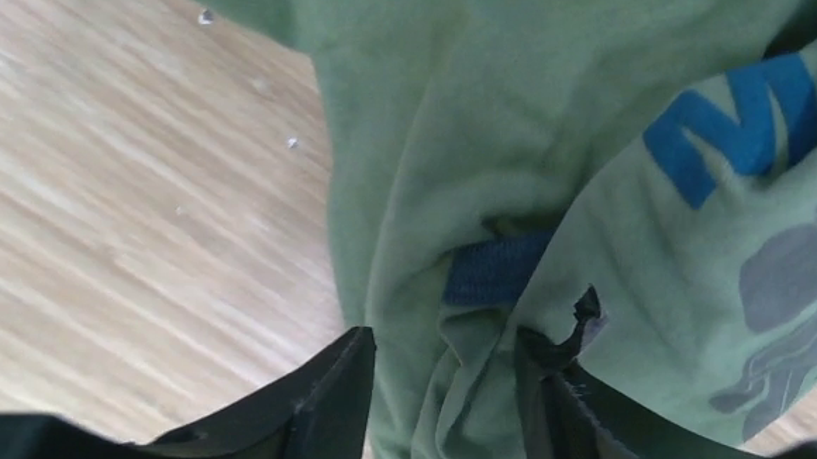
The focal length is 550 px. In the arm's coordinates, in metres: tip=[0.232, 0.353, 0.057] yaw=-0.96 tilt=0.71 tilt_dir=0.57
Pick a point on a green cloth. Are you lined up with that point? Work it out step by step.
Green cloth: at (502, 76)
Spot straight below the gripper: (442, 343)
Offset right in the picture ≈ 0.012 m
Offset up in the picture ≈ 0.065 m
Picture right, in the arm's axes = (cos(yaw), sin(yaw)) = (cos(-0.96), sin(-0.96)) = (0.574, -0.819)
Picture up, in the arm's axes = (-sin(yaw), cos(yaw)) = (0.819, 0.574)
Move = offset right · picture right + offset up · picture up = 0.012 · (0.574, -0.819) + 0.065 · (0.819, 0.574) = (0.060, 0.027) m
Goal = tip + move = (0.232, 0.353) + (0.060, 0.027) = (0.292, 0.380) m
Distance to move = √(0.060² + 0.027²) = 0.066 m
Lined up (within 0.02 m)? 0.066 ≥ 0.02, so no
